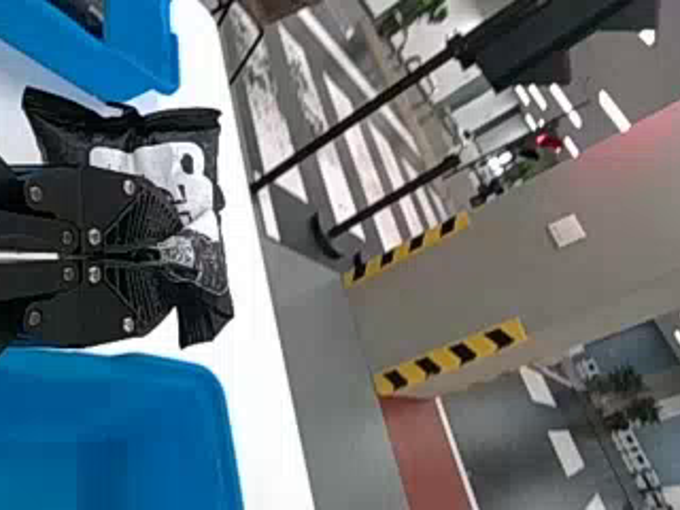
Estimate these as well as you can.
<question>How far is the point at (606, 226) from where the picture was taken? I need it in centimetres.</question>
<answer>205.0 cm.</answer>
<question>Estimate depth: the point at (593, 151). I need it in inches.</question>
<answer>86.0 in.</answer>
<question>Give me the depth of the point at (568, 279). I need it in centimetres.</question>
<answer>206.8 cm.</answer>
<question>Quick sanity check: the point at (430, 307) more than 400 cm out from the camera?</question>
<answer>No.</answer>
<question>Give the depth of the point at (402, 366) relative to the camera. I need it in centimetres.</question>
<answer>236.8 cm.</answer>
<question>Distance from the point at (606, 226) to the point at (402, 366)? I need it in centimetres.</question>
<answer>115.0 cm.</answer>
